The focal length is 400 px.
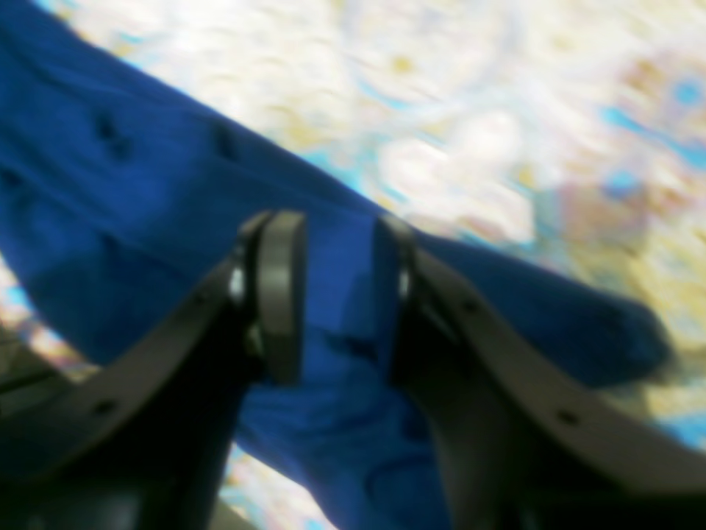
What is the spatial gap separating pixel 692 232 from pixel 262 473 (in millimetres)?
250

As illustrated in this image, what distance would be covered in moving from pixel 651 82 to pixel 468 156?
0.09 meters

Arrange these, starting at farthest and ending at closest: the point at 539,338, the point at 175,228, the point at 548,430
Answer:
the point at 175,228, the point at 539,338, the point at 548,430

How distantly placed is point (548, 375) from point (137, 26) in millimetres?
286

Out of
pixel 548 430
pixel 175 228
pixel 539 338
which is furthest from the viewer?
pixel 175 228

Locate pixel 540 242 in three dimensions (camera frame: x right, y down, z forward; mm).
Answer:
(91, -11, 201)

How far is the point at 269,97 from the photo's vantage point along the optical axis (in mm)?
224

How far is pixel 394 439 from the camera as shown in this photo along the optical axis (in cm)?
19.6

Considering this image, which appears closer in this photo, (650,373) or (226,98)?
(650,373)

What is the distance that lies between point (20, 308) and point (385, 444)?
9.77 inches

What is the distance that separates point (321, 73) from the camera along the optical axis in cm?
21.9

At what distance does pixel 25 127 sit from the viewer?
24.2cm

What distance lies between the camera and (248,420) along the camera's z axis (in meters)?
0.22

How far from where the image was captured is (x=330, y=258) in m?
0.21

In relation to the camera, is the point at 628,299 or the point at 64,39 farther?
the point at 64,39

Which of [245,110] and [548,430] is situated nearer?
[548,430]

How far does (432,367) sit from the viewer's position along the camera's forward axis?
3.47 inches

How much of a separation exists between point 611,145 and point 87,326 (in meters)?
0.29

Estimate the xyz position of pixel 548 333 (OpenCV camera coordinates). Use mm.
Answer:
(83, 29, 176)

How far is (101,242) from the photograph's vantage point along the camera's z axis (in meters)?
0.22

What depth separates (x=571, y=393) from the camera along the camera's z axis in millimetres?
62

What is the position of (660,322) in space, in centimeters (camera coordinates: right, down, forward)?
(14.2, 2.6, 19.4)

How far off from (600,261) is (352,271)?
11.8 centimetres
